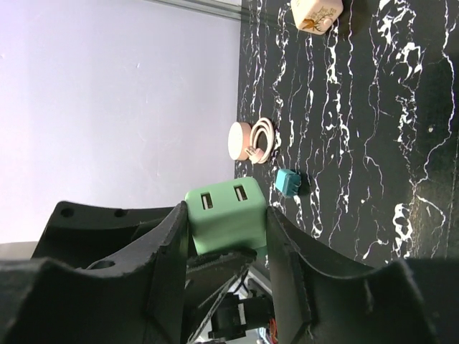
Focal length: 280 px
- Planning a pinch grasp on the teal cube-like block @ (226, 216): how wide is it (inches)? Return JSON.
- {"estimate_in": 1.5}
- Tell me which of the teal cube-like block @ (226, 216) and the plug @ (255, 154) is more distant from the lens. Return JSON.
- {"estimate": "plug"}
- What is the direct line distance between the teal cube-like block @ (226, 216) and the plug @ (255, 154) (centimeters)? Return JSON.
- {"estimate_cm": 51.3}
